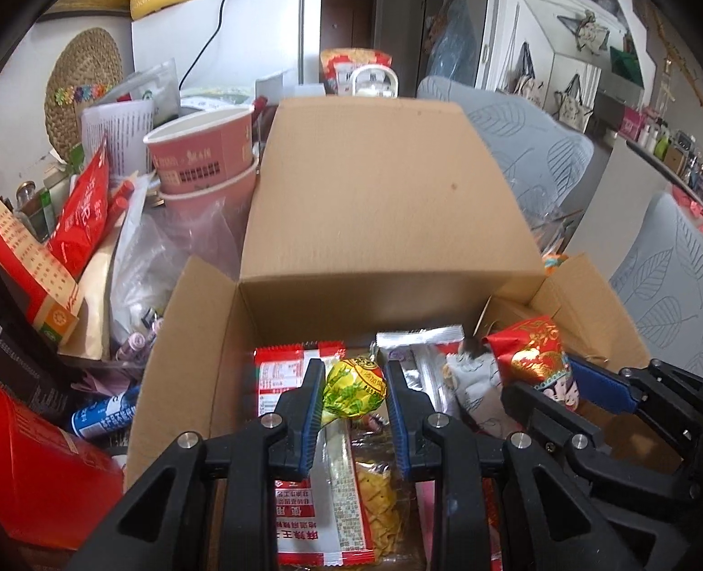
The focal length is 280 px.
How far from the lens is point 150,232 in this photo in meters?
0.133

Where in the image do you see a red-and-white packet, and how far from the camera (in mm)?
(281, 373), 157 mm

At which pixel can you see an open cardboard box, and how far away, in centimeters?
(389, 205), 19.6 centimeters

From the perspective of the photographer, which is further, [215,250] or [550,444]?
[215,250]

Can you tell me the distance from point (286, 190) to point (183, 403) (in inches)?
6.32

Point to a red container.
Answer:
[41, 472]

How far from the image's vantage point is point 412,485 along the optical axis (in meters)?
0.126

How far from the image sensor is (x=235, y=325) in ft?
0.495

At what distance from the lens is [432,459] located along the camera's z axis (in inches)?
2.52

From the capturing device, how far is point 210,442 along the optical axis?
0.221 feet

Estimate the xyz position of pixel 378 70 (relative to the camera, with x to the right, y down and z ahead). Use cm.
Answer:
(4.8, -39.2, 39.2)

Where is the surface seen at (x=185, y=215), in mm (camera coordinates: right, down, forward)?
(-108, -47, 155)

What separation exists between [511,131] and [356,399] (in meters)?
0.537

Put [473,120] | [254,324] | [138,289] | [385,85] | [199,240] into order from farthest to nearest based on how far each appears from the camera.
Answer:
[473,120], [385,85], [254,324], [199,240], [138,289]

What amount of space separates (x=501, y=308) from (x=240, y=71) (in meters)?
0.756

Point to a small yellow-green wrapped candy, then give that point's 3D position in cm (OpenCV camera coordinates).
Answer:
(353, 385), at (0.1, 3.9, 10.4)

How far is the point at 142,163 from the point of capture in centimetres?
22.0

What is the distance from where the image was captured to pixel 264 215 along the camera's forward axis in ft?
0.610

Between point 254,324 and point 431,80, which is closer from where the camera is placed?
point 254,324

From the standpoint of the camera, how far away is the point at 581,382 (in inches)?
3.76

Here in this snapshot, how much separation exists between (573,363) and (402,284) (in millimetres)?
116
